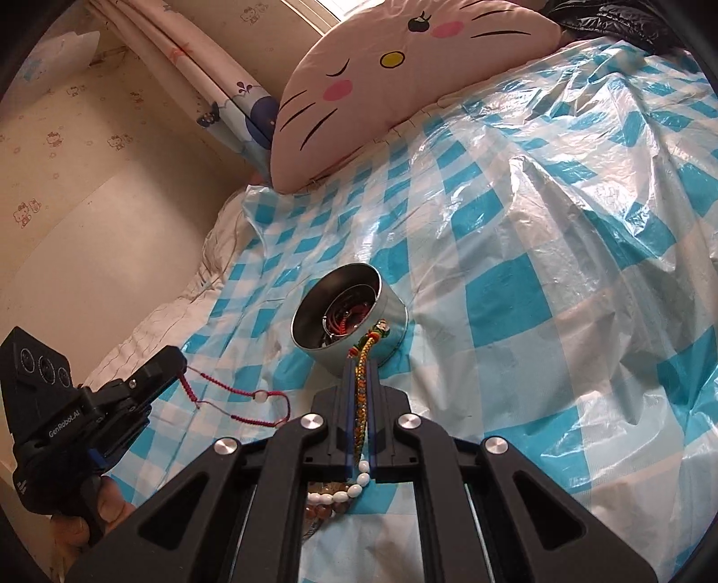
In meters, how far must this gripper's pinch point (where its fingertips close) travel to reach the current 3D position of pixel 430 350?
0.09

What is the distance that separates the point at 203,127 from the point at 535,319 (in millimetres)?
1143

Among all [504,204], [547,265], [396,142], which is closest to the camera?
[547,265]

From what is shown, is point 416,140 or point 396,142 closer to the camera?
point 416,140

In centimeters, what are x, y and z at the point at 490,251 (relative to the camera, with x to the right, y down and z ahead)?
(10.2, -3.9, 19.7)

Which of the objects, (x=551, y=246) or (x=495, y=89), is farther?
(x=495, y=89)

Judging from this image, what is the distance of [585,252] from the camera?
0.13 meters

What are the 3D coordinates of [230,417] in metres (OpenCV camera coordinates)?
(-0.169, 0.151, 0.309)

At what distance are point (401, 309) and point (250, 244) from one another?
587 mm

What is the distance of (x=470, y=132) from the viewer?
1.316 feet

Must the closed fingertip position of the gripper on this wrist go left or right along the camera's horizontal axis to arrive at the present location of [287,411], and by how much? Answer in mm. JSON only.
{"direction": "left", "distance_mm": 71}

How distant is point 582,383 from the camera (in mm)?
108

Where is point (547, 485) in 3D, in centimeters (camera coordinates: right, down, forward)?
(4.7, 4.6, 4.5)

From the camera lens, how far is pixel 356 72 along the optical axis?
0.61 metres

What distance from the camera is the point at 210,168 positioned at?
1066 millimetres

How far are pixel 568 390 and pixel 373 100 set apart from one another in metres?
0.83

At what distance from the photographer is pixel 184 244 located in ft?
2.86

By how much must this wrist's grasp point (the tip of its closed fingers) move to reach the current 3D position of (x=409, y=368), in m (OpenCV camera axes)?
(0.036, 0.014, 0.072)

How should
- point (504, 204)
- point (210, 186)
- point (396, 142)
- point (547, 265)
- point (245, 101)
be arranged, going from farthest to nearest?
point (210, 186) > point (245, 101) > point (396, 142) > point (504, 204) > point (547, 265)

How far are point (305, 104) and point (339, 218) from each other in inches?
19.84

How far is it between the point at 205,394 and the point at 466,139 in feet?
1.94

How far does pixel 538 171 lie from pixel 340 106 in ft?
2.34

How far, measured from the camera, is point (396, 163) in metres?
0.57

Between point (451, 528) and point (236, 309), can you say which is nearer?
point (451, 528)

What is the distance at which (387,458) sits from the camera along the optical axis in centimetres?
6.7

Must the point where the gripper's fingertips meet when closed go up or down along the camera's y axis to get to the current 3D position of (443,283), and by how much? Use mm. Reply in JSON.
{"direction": "up", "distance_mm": 51}

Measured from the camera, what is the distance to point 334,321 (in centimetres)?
26.9
